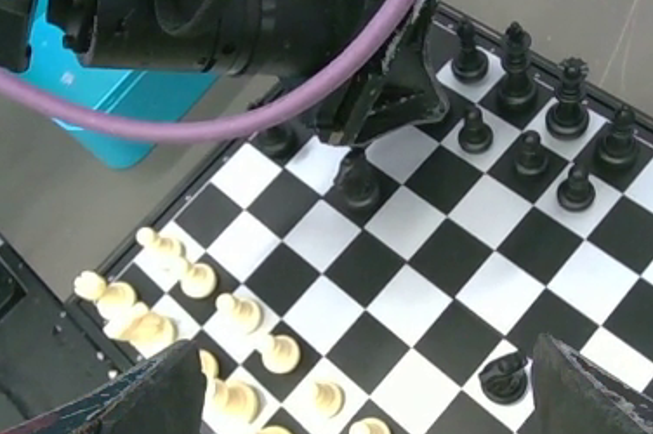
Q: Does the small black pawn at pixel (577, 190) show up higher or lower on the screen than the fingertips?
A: Higher.
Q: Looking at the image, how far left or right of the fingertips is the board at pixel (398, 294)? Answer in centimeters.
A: Right by 1.2 centimeters.
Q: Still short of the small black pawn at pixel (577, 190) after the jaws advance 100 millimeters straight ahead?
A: Yep.
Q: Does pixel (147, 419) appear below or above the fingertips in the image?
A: Below.
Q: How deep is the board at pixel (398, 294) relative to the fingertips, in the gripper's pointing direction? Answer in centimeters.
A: 15.5 centimeters.
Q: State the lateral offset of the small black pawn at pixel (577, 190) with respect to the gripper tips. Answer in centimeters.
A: Right by 11.0 centimeters.
